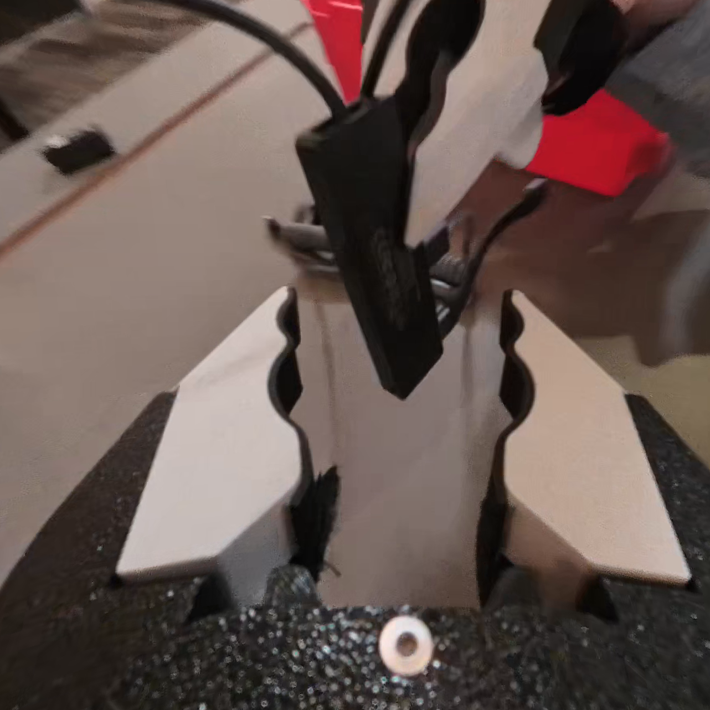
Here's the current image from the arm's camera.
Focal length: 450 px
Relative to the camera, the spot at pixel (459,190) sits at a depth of 5.2 inches.
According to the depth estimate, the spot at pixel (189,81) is 21.8 inches from the camera.
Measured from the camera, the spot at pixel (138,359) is 12.4 inches away.
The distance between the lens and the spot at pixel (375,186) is 5.0 inches.
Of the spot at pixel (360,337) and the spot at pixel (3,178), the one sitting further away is the spot at pixel (3,178).
